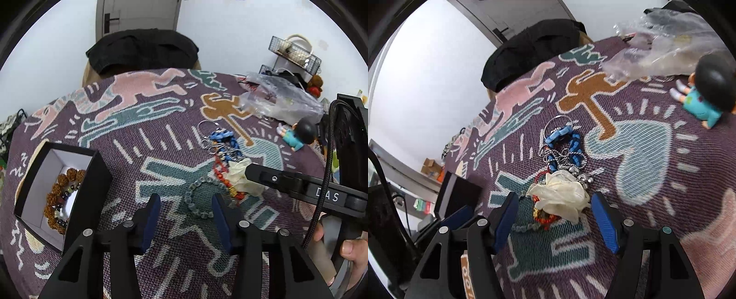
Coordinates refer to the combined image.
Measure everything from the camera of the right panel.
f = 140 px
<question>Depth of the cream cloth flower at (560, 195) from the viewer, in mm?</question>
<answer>127 mm.</answer>
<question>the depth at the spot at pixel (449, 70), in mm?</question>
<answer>1031 mm.</answer>
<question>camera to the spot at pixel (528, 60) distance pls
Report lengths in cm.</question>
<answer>47 cm.</answer>
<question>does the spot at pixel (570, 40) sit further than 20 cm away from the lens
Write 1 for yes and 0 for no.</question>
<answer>1</answer>
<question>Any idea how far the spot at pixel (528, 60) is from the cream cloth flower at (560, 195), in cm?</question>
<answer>56 cm.</answer>
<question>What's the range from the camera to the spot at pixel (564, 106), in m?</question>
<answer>0.24 m.</answer>
